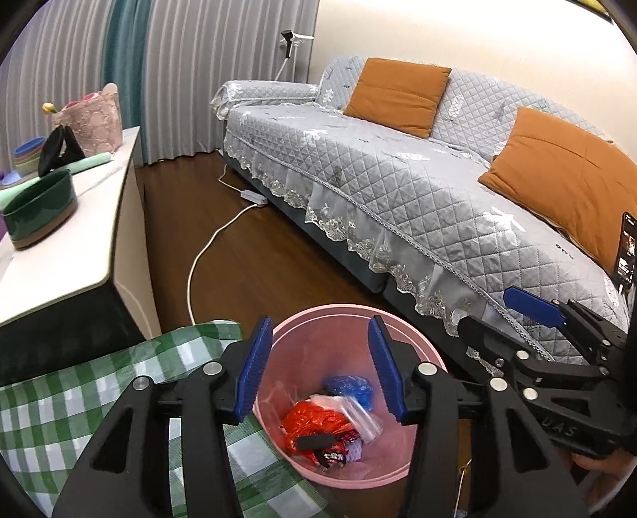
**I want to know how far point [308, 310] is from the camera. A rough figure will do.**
approximately 13 in

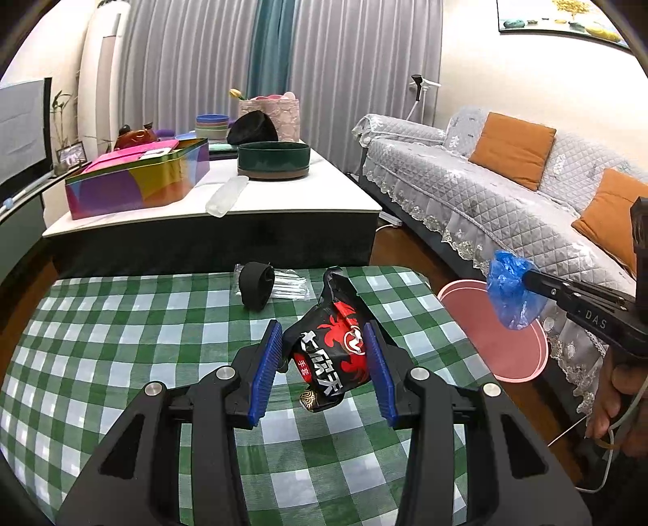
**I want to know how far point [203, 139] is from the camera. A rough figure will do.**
approximately 16 in

